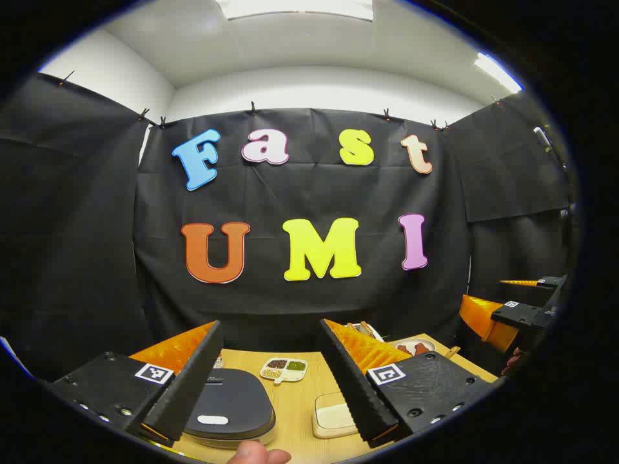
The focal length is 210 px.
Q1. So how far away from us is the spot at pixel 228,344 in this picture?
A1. 28.0 inches or so.

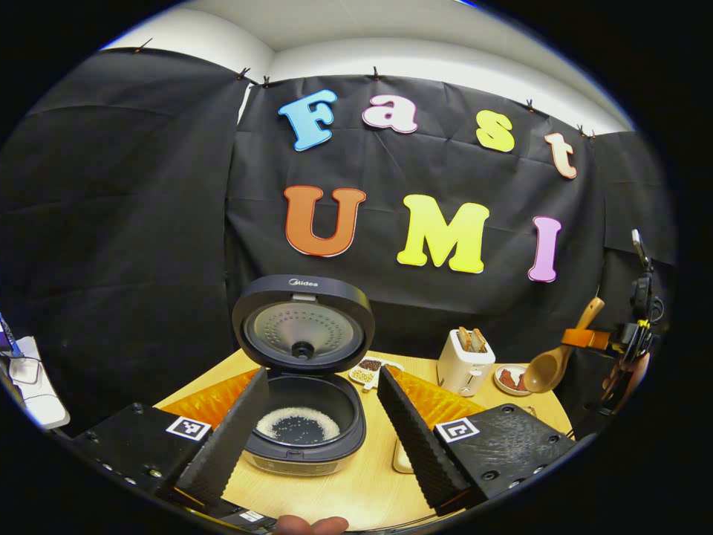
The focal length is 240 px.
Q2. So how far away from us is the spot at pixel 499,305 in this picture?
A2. 31.8 inches or so.

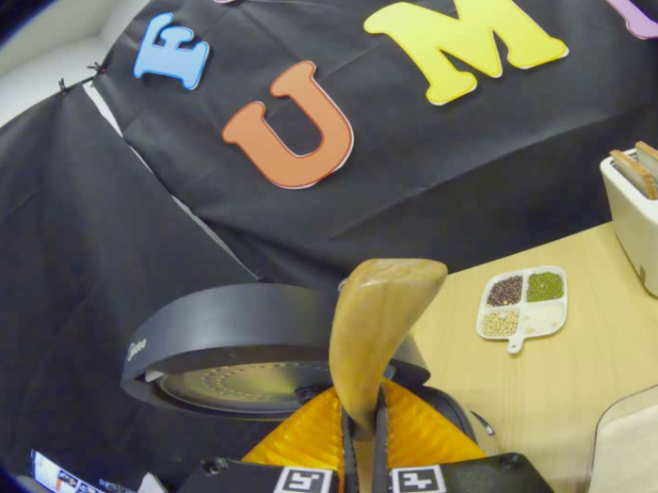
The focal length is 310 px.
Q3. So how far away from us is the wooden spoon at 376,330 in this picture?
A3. 3.5 inches or so.

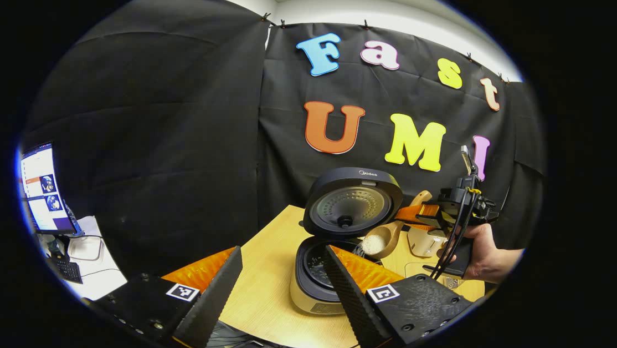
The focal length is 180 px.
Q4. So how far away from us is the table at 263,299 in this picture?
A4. 13.0 inches or so.

